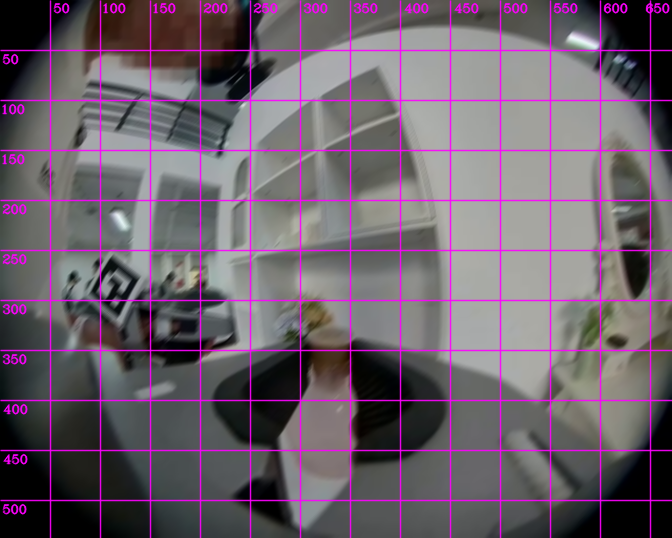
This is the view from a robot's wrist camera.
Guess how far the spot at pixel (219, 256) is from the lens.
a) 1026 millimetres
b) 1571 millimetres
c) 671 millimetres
b)
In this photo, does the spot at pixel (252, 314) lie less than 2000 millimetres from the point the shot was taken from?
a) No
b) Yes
b)
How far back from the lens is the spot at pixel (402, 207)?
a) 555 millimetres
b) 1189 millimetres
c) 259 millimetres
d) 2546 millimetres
a)
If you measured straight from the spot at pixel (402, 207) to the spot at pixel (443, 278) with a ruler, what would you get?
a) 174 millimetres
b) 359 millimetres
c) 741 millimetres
b)
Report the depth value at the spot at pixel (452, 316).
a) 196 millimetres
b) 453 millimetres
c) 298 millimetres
b)
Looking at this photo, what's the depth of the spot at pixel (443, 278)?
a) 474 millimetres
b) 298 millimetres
b)
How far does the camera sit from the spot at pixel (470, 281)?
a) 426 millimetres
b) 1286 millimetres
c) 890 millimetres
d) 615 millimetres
a)
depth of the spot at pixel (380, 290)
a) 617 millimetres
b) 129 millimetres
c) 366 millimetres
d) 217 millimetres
a)
